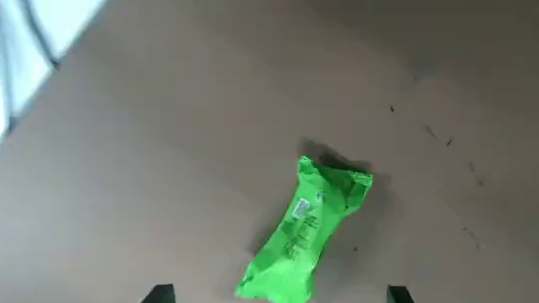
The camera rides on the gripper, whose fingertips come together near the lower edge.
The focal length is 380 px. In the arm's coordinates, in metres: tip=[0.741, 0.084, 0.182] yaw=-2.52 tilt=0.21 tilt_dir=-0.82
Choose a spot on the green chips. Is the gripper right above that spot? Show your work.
Green chips: at (303, 235)
Going straight down, the gripper lands at: (298, 248)
Error right in the image ≈ 0.004 m
Error up in the image ≈ 0.009 m
Image right, in the arm's axes = (cos(yaw), sin(yaw)) = (cos(-2.52), sin(-2.52)) = (-0.813, -0.582)
Image up, in the arm's axes = (-sin(yaw), cos(yaw)) = (0.582, -0.813)
Move = error right × image right + error up × image up = 0.004 × (-0.813, -0.582) + 0.009 × (0.582, -0.813) = (0.002, -0.010) m
Goal = tip + move = (0.741, 0.084) + (0.002, -0.010) = (0.743, 0.074) m
Length of the move = √(0.002² + (-0.010)²) = 0.010 m
Lined up (within 0.02 m)? 0.010 < 0.02, so yes
